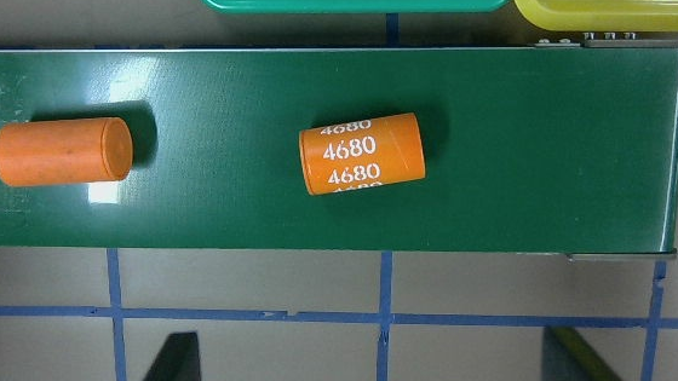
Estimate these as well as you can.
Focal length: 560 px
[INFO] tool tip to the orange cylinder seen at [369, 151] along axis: 22.3 cm
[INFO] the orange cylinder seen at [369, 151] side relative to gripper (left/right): right
